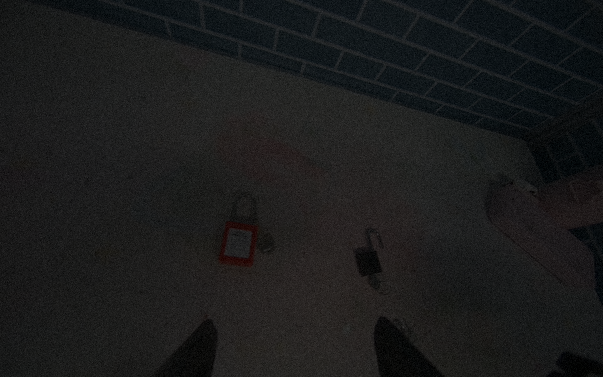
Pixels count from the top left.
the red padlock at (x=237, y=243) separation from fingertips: 0.167 metres
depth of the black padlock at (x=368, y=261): 0.293 metres
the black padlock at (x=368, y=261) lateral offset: 0.107 metres right
